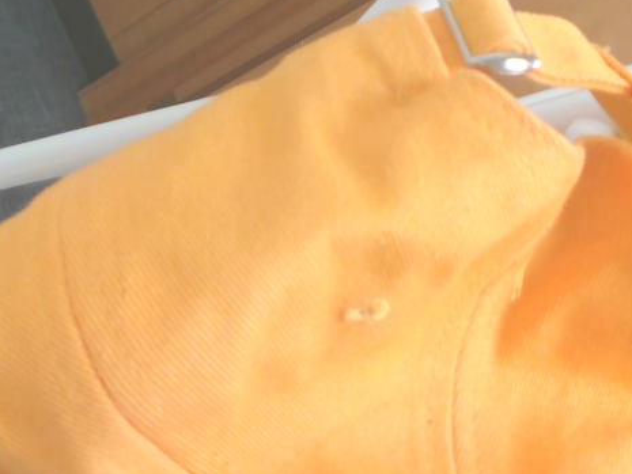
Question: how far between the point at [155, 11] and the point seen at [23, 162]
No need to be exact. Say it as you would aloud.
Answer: one hundred seventy-five centimetres

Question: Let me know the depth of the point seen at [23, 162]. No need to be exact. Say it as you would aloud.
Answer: thirty-seven centimetres

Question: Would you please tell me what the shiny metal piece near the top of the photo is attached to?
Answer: A fabric strap

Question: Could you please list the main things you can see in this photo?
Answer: There is an orange-yellow fabric item with a strap and metal buckle, a white edge or rail, a brown wooden-looking surface and a grey area.

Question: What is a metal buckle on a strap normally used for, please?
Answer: It is normally used to fasten a strap or adjust its length.

